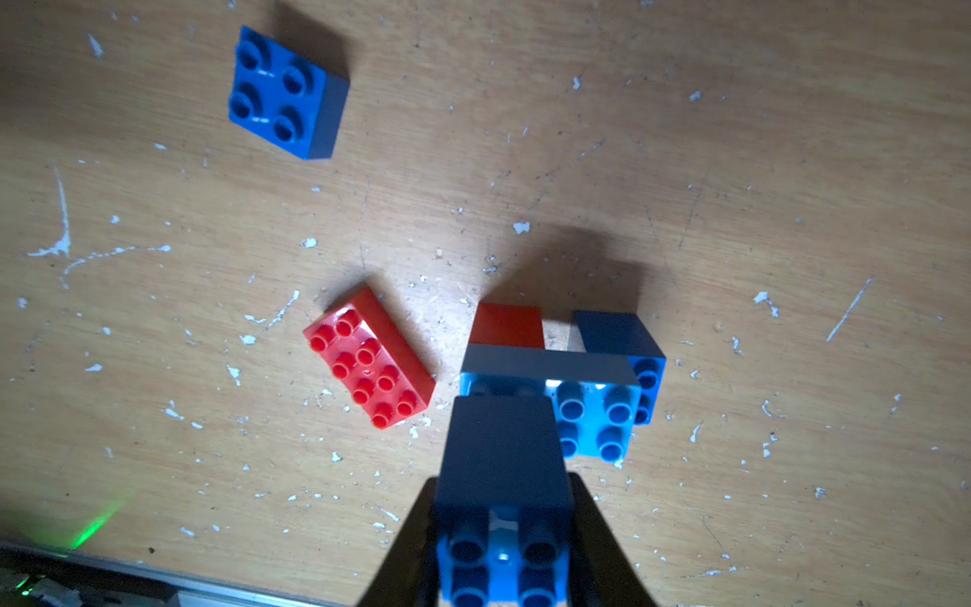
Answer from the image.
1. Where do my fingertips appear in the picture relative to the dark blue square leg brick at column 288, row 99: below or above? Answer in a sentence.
The fingertips appear below the dark blue square leg brick at column 288, row 99 in the picture.
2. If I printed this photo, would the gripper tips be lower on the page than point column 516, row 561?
No.
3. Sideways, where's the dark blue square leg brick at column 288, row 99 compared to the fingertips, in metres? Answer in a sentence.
Compared with the fingertips, the dark blue square leg brick at column 288, row 99 sits off to the side by 0.077 metres left.
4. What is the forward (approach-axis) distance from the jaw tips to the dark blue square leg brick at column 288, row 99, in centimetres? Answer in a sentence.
The axial distance from the jaws to the dark blue square leg brick at column 288, row 99 is 8.2 centimetres.
